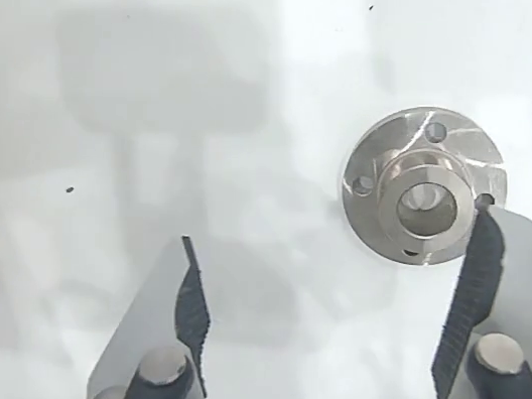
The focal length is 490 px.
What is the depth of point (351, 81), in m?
0.157
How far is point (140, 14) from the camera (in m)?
0.157
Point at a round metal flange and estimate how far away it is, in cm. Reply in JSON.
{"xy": [417, 174], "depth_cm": 14.6}
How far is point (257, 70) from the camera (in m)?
0.160
